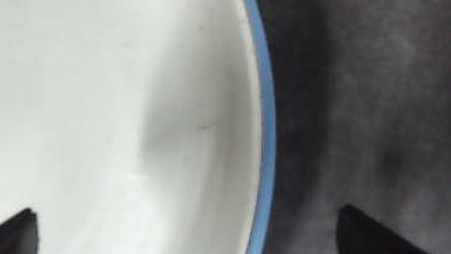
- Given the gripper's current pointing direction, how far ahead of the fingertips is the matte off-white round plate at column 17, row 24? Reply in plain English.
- 6.8 centimeters more.
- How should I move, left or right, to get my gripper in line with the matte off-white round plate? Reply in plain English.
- My answer: left.
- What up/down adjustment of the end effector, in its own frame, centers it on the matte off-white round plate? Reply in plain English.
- Target offset 2.7 centimeters up.
